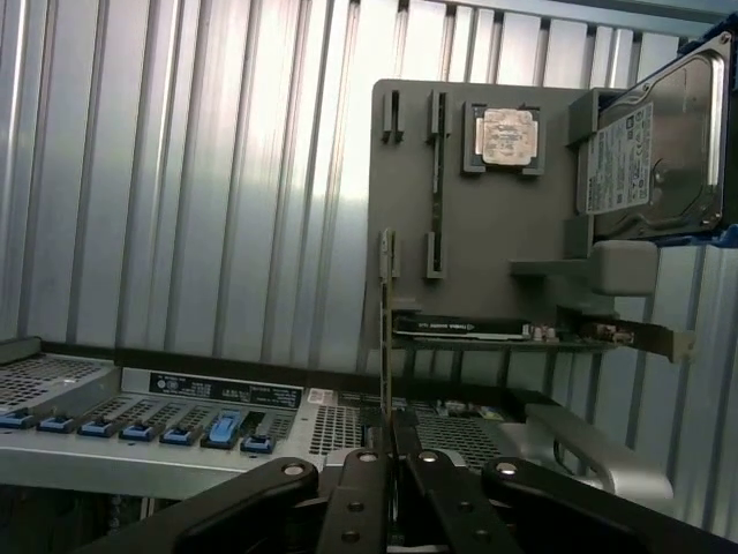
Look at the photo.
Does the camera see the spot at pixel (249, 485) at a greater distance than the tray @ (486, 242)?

no

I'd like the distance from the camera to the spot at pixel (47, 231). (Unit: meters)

It's about 0.361 meters away.

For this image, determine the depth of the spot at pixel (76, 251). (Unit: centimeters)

Approximately 36.2 centimeters.

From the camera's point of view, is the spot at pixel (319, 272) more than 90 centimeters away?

no

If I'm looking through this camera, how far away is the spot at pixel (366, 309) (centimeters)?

It's about 36.8 centimeters away.

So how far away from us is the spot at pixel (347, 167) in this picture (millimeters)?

Depth: 370 millimeters.

